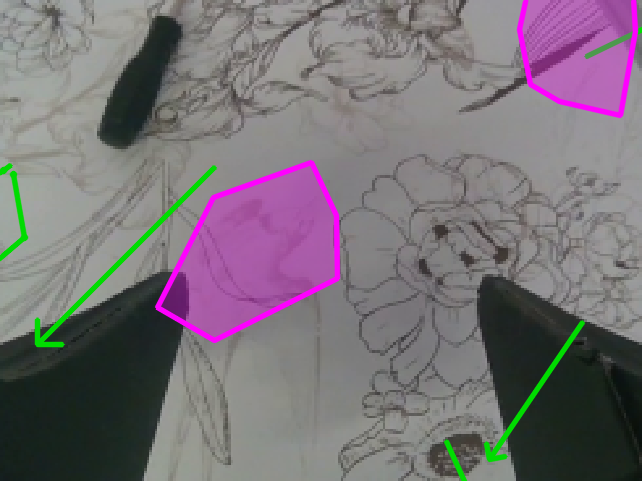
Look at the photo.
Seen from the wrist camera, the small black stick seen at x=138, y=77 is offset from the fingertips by 90 millimeters to the left.
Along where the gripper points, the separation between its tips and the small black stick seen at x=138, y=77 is 127 millimeters.
